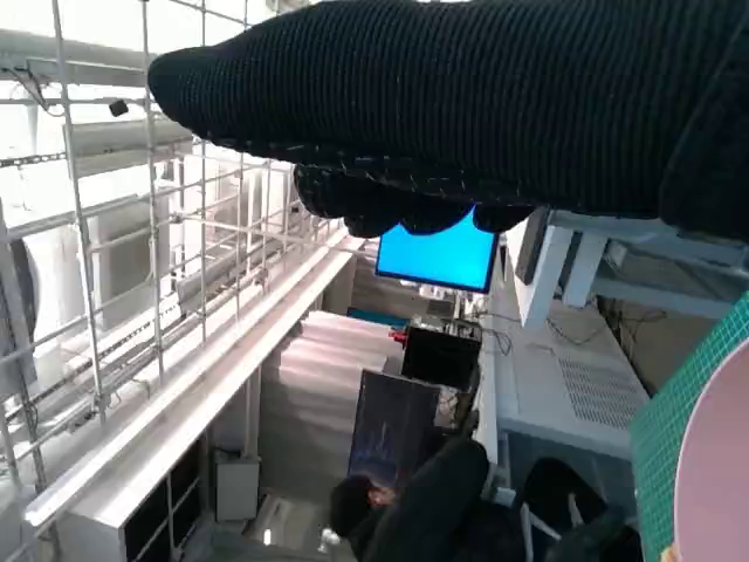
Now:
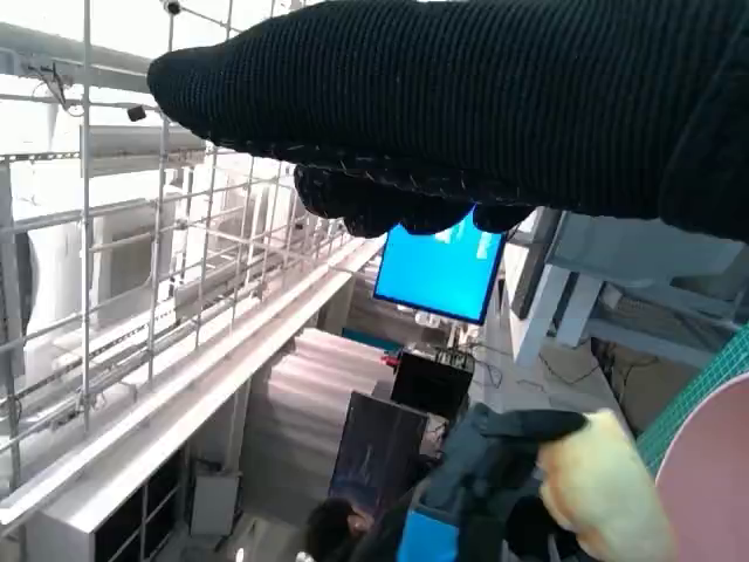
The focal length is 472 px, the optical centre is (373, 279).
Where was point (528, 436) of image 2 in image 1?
moved
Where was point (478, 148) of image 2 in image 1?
on the gripper
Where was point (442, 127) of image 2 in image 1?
on the gripper
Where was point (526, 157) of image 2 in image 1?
on the gripper
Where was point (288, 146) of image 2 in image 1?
on the gripper
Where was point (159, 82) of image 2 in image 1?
on the gripper
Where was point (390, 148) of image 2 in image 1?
on the gripper
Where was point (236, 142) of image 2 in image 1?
on the gripper
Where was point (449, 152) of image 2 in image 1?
on the gripper
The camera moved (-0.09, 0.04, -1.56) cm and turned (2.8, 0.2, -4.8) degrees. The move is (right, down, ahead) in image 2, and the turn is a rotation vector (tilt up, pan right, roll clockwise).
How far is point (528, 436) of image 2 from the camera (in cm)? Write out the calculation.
Match in image 1: it moved, so can't triangulate
Depth by eye ≈ 18.2 cm
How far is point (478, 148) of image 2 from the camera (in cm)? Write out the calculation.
Match in image 1: it moves with the camera, so can't triangulate
Depth by eye ≈ 6.4 cm
